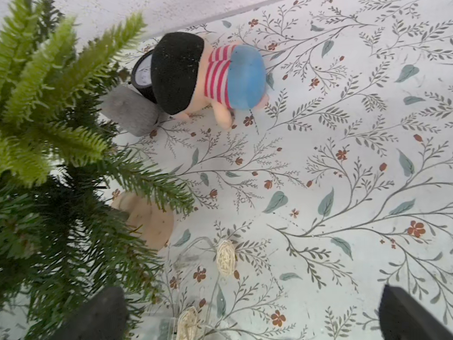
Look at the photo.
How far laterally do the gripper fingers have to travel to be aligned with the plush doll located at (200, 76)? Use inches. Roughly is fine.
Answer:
left: 3
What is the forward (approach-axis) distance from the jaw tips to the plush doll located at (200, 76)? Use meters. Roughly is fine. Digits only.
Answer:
0.34
